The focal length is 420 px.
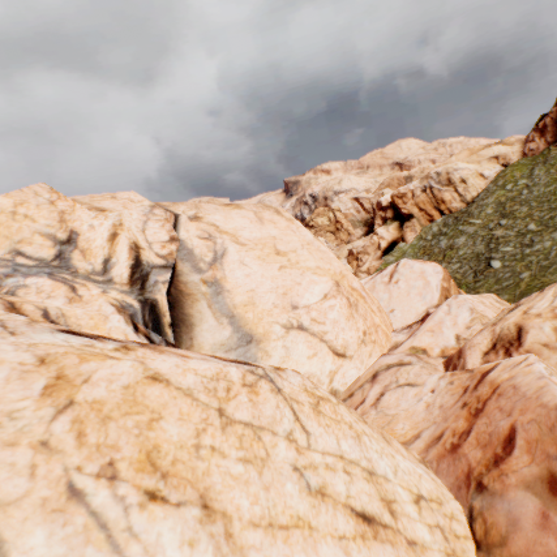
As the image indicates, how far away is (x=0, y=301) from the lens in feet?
23.5

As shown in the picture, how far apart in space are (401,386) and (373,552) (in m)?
6.01

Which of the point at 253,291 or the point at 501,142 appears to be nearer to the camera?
the point at 253,291

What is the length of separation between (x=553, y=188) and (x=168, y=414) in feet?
150

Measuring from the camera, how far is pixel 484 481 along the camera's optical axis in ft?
22.2

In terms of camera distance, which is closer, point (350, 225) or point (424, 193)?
point (424, 193)

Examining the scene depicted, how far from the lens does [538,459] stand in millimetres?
6173

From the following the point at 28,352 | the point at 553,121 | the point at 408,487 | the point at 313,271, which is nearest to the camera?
the point at 28,352

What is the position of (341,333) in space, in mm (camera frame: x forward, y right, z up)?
(13885, 2120, -1830)

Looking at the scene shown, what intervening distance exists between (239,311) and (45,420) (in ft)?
28.3

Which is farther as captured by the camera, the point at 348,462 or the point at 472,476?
the point at 472,476

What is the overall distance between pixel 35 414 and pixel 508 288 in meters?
35.5

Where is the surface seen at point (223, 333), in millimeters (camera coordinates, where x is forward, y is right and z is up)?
(12066, -1538, -1565)

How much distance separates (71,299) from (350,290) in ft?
32.7

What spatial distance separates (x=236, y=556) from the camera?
4.15 meters

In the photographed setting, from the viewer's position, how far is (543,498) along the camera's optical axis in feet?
18.9

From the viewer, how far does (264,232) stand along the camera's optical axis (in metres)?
16.3

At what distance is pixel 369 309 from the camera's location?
624 inches

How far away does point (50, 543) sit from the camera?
3.30 metres

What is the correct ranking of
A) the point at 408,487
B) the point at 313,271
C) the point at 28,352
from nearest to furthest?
1. the point at 28,352
2. the point at 408,487
3. the point at 313,271

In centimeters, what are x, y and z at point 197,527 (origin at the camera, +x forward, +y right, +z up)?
(416, -78, -243)

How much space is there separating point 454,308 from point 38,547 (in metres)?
13.6

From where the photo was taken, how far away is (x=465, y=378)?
956cm
